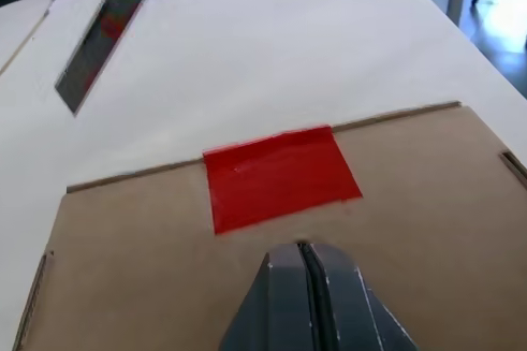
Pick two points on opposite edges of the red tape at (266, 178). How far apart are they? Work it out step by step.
True size ≈ 4.3 cm
Edge pixels: (210, 193), (343, 159)
Size in pixels = √((343 − 210)² + (193 − 159)²) = 137 px
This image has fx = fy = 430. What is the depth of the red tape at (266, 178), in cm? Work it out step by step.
Distance from the camera = focal length × true size ÷ size in pixels = 430 × 4.3 ÷ 137 = 13.5 cm
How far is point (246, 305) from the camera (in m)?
0.072
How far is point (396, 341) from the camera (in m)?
0.064
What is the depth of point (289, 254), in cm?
8.3
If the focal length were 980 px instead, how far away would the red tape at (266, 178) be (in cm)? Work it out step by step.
Distance from the camera = focal length × true size ÷ size in pixels = 980 × 4.3 ÷ 137 = 30.8 cm
